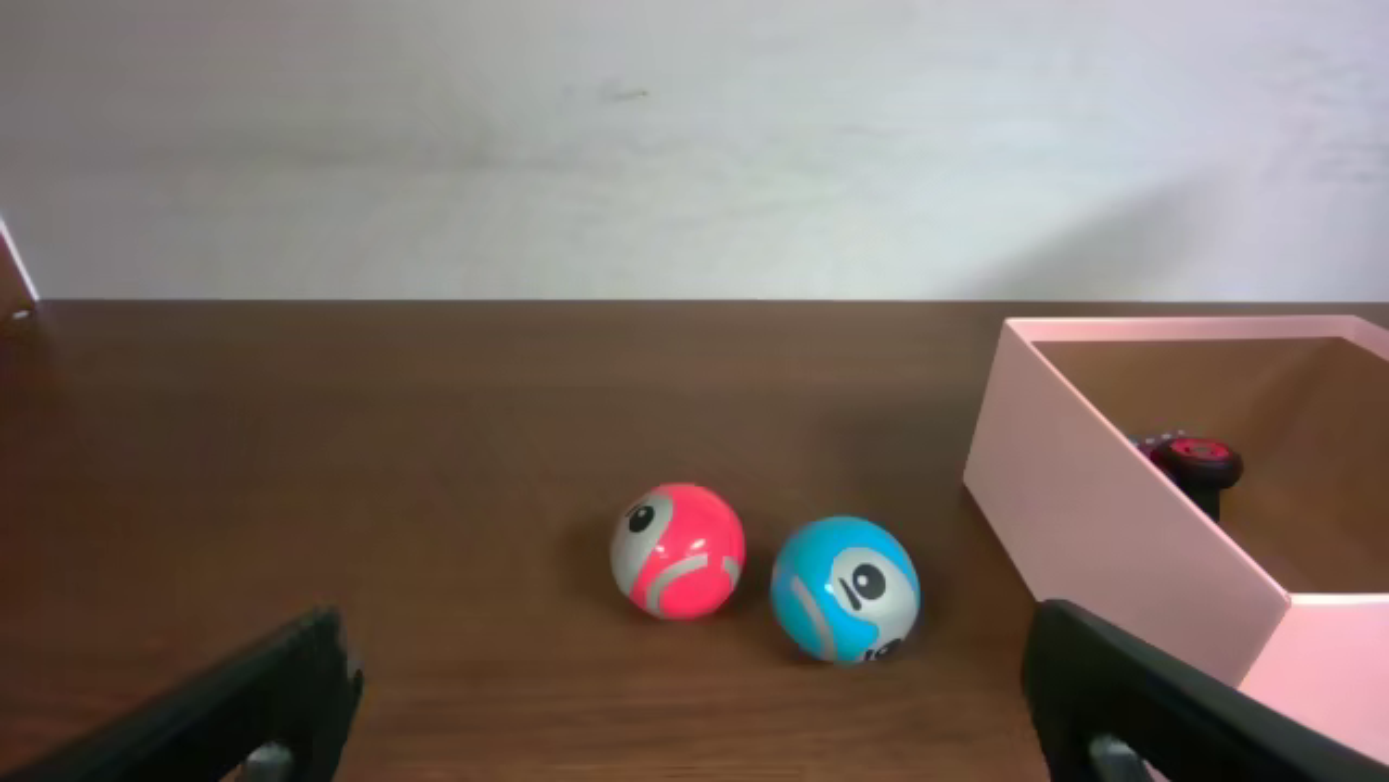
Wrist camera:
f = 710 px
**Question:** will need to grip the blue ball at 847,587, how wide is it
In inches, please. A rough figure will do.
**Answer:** 2 inches

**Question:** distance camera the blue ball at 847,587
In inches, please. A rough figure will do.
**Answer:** Its depth is about 11 inches.

